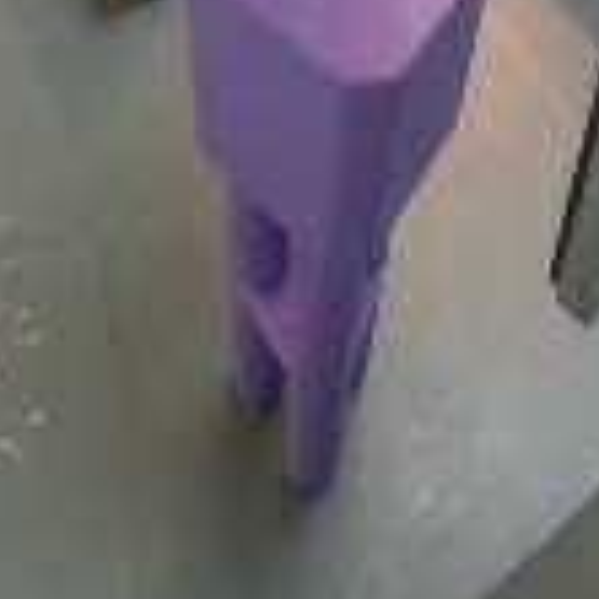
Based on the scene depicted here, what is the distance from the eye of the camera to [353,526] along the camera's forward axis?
0.250 meters

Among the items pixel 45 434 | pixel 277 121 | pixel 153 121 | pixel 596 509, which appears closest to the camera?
pixel 277 121

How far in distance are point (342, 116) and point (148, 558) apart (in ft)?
0.482

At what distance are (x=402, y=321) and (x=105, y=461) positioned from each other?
0.097 meters

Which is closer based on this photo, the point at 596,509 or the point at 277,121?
the point at 277,121

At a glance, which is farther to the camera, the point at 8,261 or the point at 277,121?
the point at 8,261

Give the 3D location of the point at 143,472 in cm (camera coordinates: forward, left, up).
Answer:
(25.5, 4.6, -3.8)

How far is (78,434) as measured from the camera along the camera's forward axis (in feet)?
0.851

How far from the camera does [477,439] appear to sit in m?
0.260

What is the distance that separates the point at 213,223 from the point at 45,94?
7.4 centimetres

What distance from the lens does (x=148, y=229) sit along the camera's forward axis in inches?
11.23

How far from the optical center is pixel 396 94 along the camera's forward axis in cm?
12.8

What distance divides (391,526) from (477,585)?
0.028 m

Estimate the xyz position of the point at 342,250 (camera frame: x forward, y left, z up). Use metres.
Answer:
(0.160, -0.008, 0.007)

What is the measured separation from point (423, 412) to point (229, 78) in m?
0.141

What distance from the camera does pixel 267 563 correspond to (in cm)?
24.6

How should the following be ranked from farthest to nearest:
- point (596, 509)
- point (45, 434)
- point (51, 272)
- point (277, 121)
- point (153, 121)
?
point (153, 121) > point (51, 272) > point (45, 434) > point (596, 509) > point (277, 121)

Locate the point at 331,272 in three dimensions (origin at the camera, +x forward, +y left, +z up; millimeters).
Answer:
(170, -7, 4)

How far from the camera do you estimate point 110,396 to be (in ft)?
0.865

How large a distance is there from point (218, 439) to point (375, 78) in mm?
150

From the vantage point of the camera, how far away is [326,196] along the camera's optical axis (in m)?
0.147

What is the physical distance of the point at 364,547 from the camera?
0.248 meters
